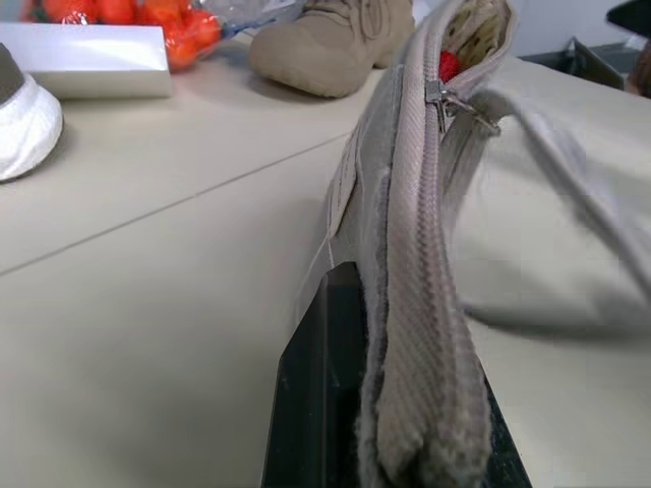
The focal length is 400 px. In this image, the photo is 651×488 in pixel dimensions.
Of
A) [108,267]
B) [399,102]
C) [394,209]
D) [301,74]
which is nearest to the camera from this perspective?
[394,209]

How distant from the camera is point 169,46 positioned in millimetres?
368

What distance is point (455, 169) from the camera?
131 millimetres

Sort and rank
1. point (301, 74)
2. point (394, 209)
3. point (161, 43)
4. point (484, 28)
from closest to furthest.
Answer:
point (394, 209)
point (484, 28)
point (161, 43)
point (301, 74)

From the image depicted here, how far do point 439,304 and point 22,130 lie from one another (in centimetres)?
27.7

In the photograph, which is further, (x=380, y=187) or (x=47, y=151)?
(x=47, y=151)

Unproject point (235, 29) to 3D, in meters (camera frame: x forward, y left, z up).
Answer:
(0.414, 0.093, 0.226)

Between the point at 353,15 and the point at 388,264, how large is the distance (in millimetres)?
393

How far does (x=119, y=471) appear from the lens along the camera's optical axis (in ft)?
0.41

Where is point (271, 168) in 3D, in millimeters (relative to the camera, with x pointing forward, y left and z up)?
(284, 38, 55)

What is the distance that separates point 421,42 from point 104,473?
157mm

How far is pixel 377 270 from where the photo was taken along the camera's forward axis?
6.6 cm

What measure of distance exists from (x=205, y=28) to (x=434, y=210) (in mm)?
427

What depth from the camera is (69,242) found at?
0.21 meters

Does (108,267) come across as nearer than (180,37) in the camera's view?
Yes

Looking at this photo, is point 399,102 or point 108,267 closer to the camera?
point 399,102

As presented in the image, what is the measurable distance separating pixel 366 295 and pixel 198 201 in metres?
0.20

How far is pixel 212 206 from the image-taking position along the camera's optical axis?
0.24m

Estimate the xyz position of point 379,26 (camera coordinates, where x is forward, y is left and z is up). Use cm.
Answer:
(40.5, -5.6, 22.4)

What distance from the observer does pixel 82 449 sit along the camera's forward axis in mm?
129

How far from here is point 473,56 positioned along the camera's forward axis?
13.1 cm

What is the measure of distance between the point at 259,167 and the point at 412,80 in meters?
0.20

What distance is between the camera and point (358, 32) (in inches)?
15.34
